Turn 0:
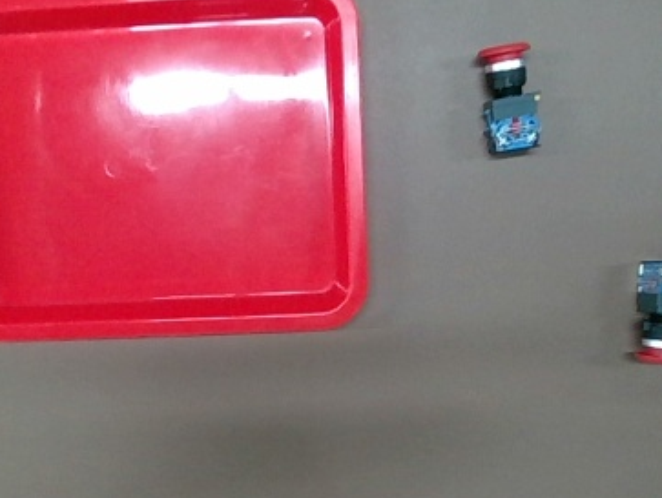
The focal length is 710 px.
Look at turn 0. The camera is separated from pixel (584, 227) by 567 mm.
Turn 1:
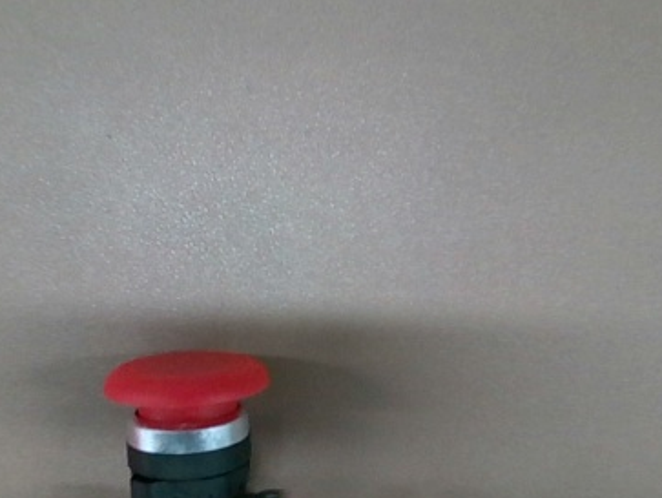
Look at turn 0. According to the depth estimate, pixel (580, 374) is 576 mm from the camera.
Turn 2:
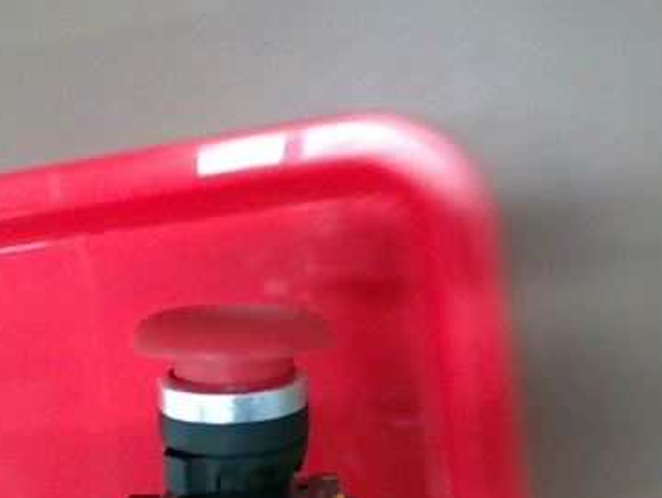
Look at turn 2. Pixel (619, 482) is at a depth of 231 mm.
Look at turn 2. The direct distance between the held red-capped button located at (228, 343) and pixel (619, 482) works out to 159 mm.
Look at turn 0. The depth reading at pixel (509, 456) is 580 mm.
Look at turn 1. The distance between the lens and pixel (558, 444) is 190 mm.
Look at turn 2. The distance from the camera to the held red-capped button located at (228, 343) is 134 mm.
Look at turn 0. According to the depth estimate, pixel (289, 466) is 576 mm from the camera.
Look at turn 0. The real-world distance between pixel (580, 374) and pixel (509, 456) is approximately 88 mm.
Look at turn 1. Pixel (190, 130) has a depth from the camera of 183 mm.
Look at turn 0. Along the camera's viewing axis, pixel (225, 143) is 552 mm out.
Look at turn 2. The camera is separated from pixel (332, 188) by 222 mm.
